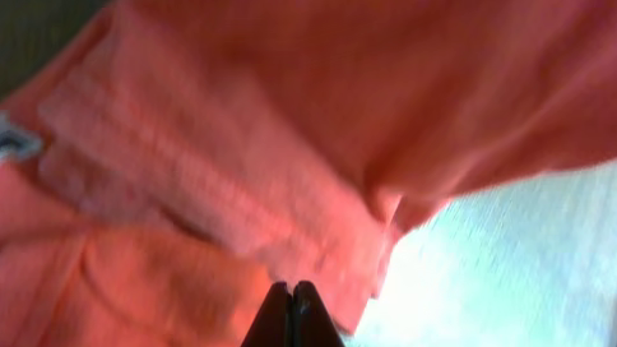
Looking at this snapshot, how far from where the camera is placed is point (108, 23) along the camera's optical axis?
0.15 meters

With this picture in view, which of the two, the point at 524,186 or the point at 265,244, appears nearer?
the point at 265,244

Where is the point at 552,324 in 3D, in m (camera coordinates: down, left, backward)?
(0.111, -0.179, -0.311)

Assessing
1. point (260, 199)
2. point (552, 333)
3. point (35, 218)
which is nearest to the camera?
point (35, 218)

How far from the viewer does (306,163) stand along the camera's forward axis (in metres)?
0.18

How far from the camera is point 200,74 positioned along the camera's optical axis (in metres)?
0.15

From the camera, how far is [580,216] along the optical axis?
0.36 metres

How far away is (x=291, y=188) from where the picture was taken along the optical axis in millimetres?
181

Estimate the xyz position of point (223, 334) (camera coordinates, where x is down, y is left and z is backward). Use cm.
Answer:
(6.5, 3.4, -16.9)

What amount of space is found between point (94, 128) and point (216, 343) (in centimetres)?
9.6

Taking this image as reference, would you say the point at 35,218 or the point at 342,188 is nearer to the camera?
the point at 35,218

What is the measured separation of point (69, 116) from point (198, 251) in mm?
70

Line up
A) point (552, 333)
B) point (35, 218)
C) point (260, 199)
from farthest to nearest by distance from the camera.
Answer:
point (552, 333) → point (260, 199) → point (35, 218)

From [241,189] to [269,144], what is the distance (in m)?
0.02

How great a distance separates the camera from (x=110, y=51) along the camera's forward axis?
14.3cm

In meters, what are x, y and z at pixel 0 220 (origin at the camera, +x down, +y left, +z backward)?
(0.015, 0.102, -0.134)

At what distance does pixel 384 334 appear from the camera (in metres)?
0.22

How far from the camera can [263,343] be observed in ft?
0.22

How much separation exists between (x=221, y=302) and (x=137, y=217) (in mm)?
48

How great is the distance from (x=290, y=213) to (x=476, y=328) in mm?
158

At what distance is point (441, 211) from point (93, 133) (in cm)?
19.8

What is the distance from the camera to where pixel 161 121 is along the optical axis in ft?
0.50

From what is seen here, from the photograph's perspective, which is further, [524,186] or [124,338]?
[524,186]
